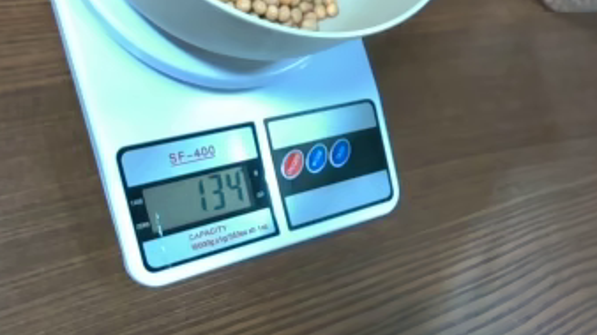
[request] In the real world, how wide is the grey display at (202,198)? No need to be exact.
[reply] 2 centimeters.
[request] Length of the grey display at (202,198)? No need to be exact.
[reply] 5 centimeters.
